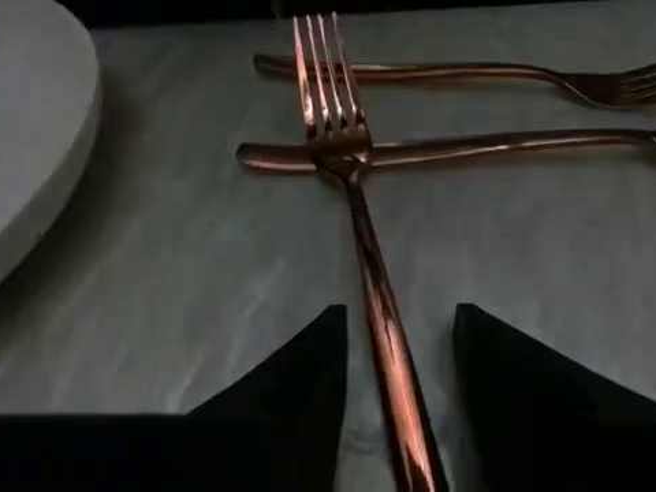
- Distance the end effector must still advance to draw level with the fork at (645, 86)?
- 2.8 inches
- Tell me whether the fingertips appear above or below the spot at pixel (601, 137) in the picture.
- below
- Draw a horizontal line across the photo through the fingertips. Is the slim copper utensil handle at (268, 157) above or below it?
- above
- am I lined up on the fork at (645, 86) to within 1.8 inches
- no
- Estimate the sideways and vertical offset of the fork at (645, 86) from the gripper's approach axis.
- 3.6 inches to the right, 2.1 inches up
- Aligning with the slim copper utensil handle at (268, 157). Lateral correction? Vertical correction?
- 1.6 inches to the left, 1.3 inches up
